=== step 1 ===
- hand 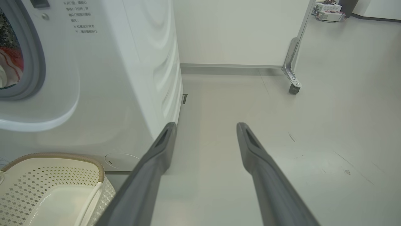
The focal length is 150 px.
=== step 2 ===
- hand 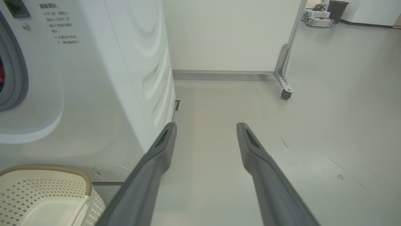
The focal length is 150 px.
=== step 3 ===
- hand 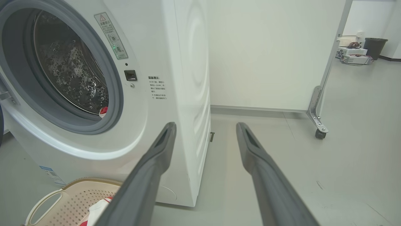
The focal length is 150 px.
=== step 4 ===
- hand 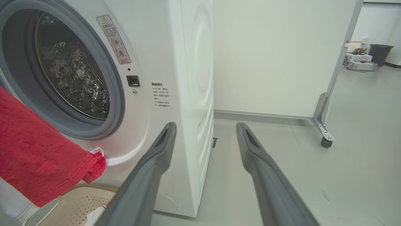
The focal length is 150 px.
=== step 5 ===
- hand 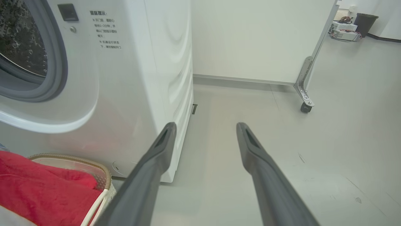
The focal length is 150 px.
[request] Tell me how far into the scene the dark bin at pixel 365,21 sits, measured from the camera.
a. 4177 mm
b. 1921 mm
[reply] b
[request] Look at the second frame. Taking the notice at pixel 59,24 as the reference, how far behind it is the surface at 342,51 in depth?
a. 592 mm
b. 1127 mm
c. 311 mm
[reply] b
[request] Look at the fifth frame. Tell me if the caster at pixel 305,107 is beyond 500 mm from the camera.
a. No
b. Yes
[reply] b
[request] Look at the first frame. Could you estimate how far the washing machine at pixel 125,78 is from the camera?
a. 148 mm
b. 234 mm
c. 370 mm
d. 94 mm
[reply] b
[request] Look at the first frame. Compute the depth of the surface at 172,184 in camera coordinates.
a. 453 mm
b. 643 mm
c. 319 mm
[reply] a
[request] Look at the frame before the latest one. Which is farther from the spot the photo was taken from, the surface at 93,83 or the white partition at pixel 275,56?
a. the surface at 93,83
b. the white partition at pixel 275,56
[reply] b
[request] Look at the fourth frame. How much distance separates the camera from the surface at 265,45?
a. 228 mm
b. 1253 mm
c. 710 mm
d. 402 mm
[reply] c
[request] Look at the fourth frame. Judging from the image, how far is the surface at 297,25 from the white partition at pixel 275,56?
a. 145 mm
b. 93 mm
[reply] a
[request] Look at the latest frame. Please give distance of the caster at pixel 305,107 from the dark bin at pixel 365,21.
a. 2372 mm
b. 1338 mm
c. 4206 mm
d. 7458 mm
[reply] a
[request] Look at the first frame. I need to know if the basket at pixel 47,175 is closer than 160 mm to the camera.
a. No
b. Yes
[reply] a
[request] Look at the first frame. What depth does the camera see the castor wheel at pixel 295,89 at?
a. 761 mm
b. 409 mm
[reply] a
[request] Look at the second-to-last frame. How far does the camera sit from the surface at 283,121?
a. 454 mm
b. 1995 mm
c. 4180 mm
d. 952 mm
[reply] d
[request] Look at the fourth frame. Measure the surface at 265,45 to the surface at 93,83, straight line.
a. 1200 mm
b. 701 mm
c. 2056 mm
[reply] b
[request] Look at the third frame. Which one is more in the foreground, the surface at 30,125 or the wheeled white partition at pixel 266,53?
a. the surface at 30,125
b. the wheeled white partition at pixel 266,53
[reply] a
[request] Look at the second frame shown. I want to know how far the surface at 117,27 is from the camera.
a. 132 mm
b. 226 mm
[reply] b
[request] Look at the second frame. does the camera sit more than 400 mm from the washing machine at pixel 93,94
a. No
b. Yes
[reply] a
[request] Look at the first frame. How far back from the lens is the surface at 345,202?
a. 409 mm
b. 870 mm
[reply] a
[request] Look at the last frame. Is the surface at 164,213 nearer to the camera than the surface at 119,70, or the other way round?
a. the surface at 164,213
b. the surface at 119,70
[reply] b
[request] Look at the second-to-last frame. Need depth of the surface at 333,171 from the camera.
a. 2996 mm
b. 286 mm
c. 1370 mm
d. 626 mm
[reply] d
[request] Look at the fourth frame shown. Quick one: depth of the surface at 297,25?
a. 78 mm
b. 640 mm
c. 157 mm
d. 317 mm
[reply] b
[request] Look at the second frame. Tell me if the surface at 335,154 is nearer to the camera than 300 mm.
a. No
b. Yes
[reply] a
